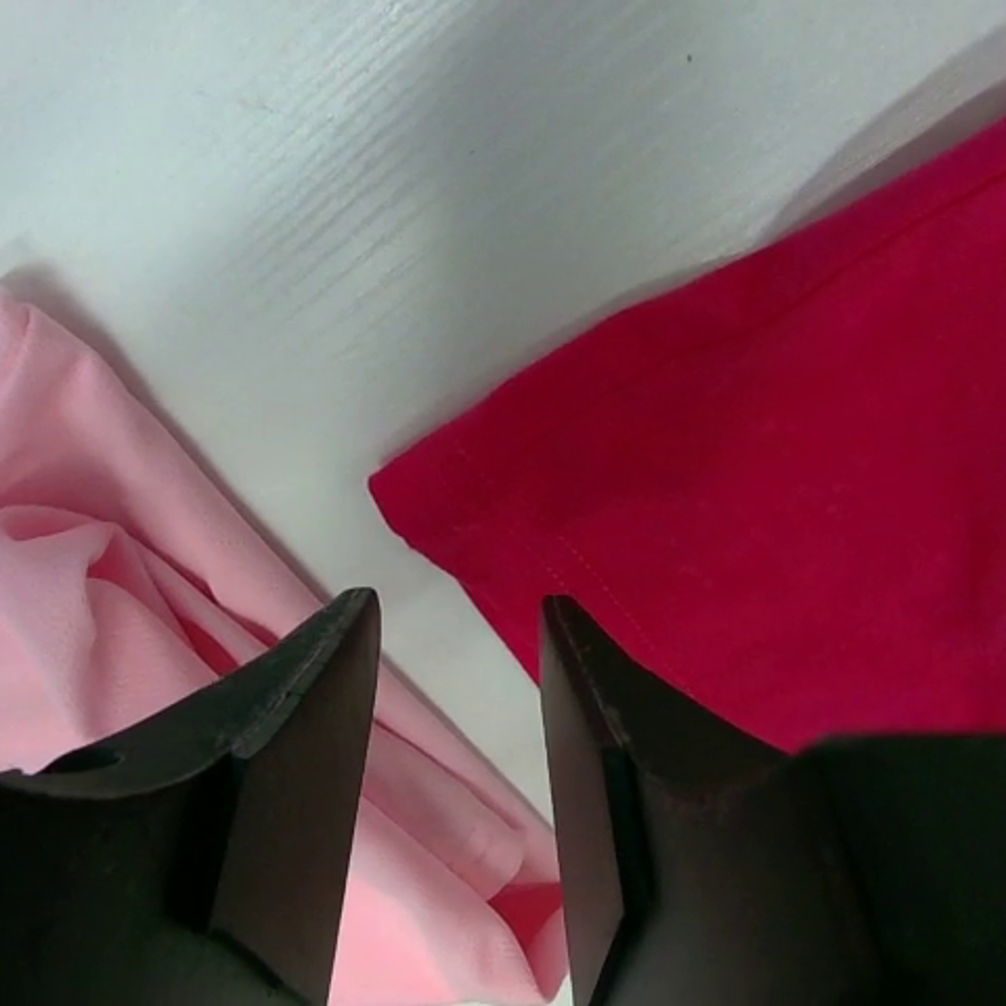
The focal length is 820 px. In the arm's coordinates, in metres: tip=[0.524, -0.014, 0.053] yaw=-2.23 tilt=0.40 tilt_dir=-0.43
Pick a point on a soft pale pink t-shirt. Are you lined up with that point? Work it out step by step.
Soft pale pink t-shirt: pixel (42, 575)
Spot straight below the gripper: (472, 546)
Error right in the picture ≈ -0.075 m
Error up in the picture ≈ 0.007 m (measured in the arm's xy plane; from this camera angle, the point appears below the landing spot)
Picture right, in the arm's axes = (cos(yaw), sin(yaw)) = (cos(-2.23), sin(-2.23)) = (-0.612, -0.790)
Picture up, in the arm's axes = (-sin(yaw), cos(yaw)) = (0.790, -0.612)
Move = error right × picture right + error up × picture up = -0.075 × (-0.612, -0.790) + 0.007 × (0.790, -0.612) = (0.051, 0.055) m
Goal = tip + move = (0.524, -0.014) + (0.051, 0.055) = (0.575, 0.041) m
Distance to move = √(0.051² + 0.055²) = 0.075 m
Lined up (within 0.02 m)? 0.075 ≥ 0.02, so no
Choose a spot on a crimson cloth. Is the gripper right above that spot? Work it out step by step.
Crimson cloth: pixel (847, 480)
Spot straight below the gripper: (472, 546)
Error right in the picture ≈ 0.071 m
Error up in the picture ≈ 0.020 m
Picture right, in the arm's axes = (cos(yaw), sin(yaw)) = (cos(-2.23), sin(-2.23)) = (-0.612, -0.790)
Picture up, in the arm's axes = (-sin(yaw), cos(yaw)) = (0.790, -0.612)
Move = error right × picture right + error up × picture up = 0.071 × (-0.612, -0.790) + 0.020 × (0.790, -0.612) = (-0.028, -0.068) m
Goal = tip + move = (0.524, -0.014) + (-0.028, -0.068) = (0.496, -0.082) m
Distance to move = √((-0.028)² + (-0.068)²) = 0.074 m
Lined up (within 0.02 m)? 0.074 ≥ 0.02, so no
